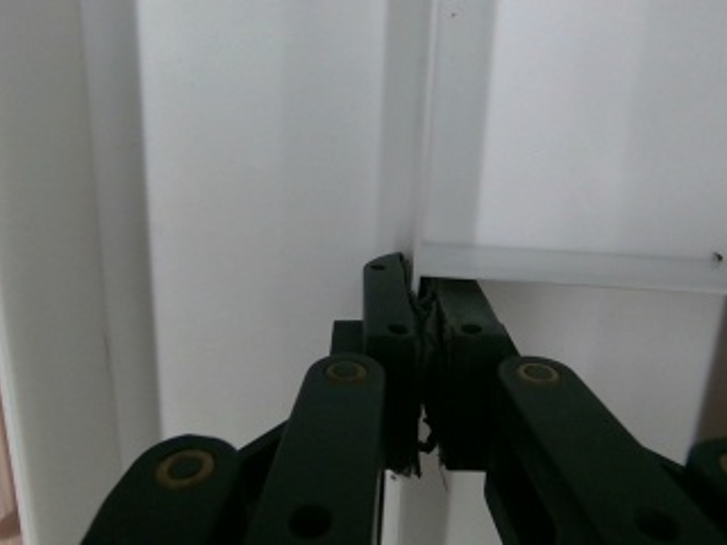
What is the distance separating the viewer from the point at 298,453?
5.9cm

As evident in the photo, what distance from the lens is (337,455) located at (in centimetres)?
5.8

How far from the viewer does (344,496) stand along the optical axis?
0.053 meters

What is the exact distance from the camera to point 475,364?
8.1 cm

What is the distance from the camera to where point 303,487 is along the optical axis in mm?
54
